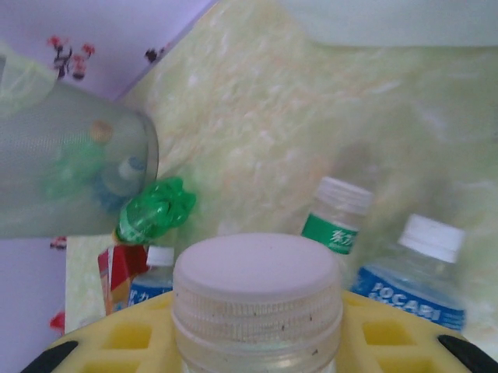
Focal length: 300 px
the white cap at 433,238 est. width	2.1 cm
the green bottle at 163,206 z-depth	34.4 cm
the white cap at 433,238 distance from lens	17.4 cm
